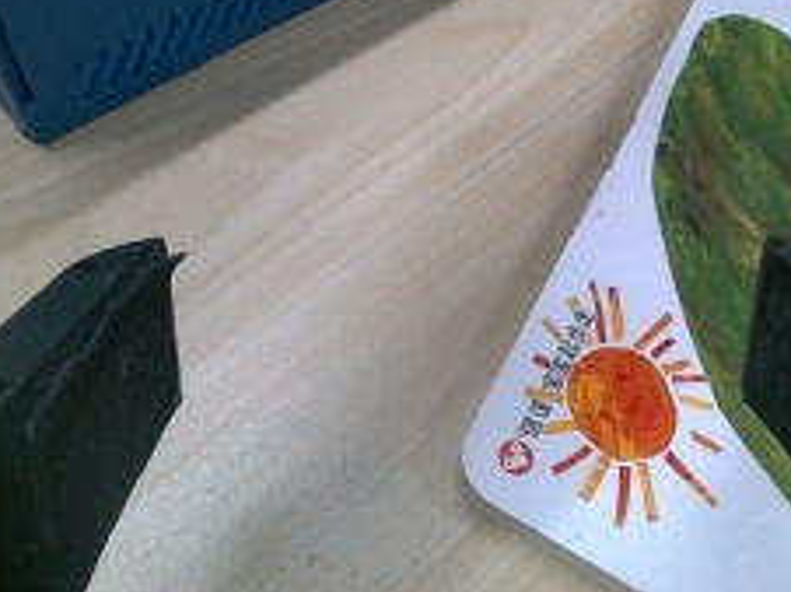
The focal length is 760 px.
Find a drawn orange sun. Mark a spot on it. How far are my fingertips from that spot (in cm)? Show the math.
Where the fingertips would meet: pixel (458, 274), depth ≈ 11.2 cm
Drawn orange sun: pixel (614, 380), depth ≈ 15.5 cm
Forward = object depth - fingertip depth = 15.5 - 11.2 = 4.3 cm
Right of the fingertips ≈ 3.6 cm
Down from the fingertips ≈ 2.4 cm
Distance = √(forward² + right² + down²) = √(4.3² + 3.6² + 2.4²) = 6.1 cm
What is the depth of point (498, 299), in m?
0.174
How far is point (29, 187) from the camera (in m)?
0.177
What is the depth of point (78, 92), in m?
0.178
